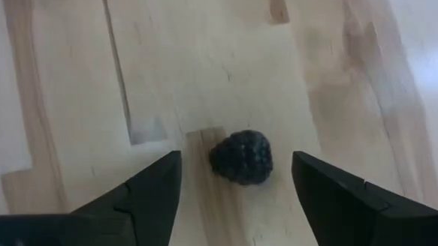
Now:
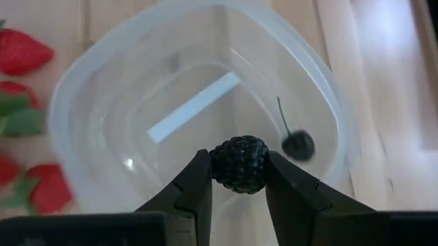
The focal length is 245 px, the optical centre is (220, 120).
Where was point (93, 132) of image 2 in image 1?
out of view
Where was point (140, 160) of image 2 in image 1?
out of view
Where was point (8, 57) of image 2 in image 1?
out of view
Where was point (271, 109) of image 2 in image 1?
out of view
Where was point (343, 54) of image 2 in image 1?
out of view
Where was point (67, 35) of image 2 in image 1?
out of view
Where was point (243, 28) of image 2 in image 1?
out of view
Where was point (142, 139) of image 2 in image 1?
out of view
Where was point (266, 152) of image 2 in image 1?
on the gripper
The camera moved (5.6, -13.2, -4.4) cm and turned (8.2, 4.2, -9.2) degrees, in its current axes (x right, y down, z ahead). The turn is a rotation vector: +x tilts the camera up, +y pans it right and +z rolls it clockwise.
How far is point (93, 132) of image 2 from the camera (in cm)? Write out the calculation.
Match in image 1: out of view, so can't triangulate
Depth ≈ 18.0 cm
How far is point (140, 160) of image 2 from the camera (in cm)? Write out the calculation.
Match in image 1: out of view, so can't triangulate
Depth ≈ 18.1 cm
